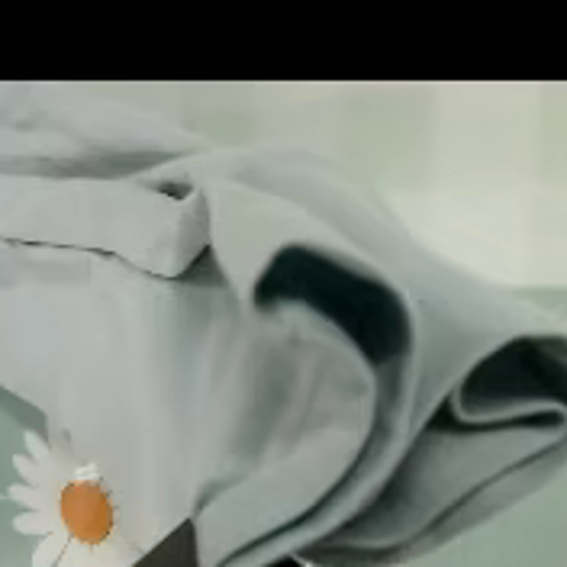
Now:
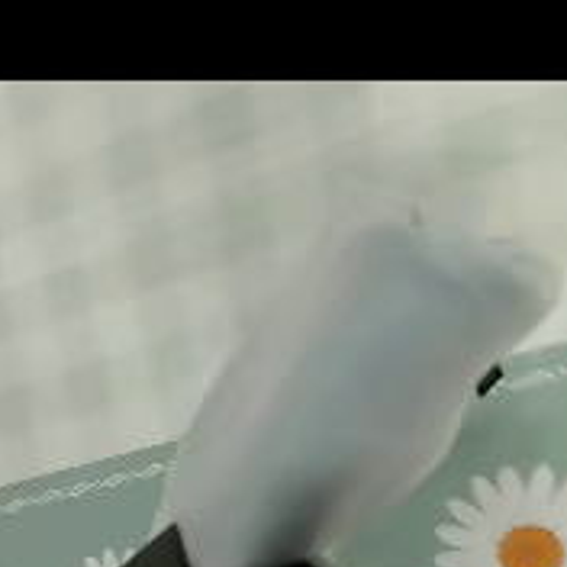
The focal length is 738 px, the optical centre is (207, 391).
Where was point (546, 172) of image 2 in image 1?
out of view
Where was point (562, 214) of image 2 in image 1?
out of view
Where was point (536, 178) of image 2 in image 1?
out of view
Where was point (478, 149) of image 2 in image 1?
out of view
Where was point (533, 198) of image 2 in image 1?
out of view
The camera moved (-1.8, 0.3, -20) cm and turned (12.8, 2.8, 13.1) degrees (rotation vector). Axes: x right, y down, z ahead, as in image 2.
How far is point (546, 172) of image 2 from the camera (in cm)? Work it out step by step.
Match in image 1: out of view, so can't triangulate
Depth ≈ 48.0 cm
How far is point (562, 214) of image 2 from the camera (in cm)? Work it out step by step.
Match in image 1: out of view, so can't triangulate
Depth ≈ 47.9 cm
